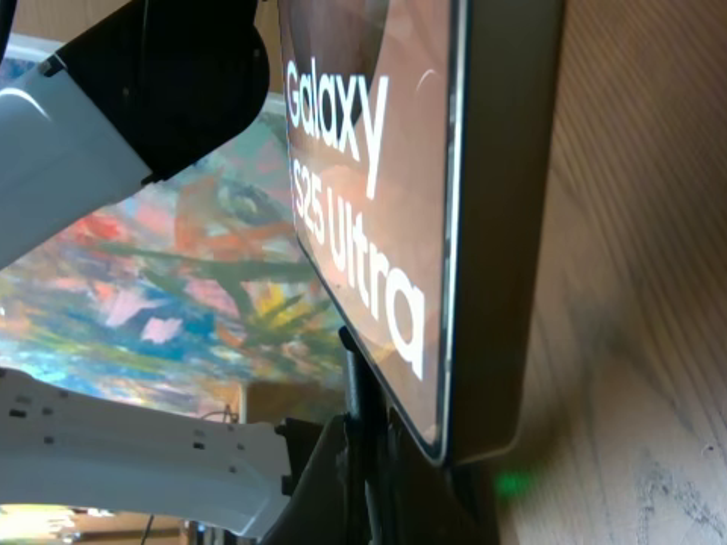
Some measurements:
please estimate depth for the point at [250, 392]
I need it in centimeters. Number only. Answer: 159.2
Depth reading at the point at [638, 282]? I need it in centimeters. Number only. Answer: 27.9
i need the depth for the point at [267, 124]
I need it in centimeters. Number only. Answer: 77.1
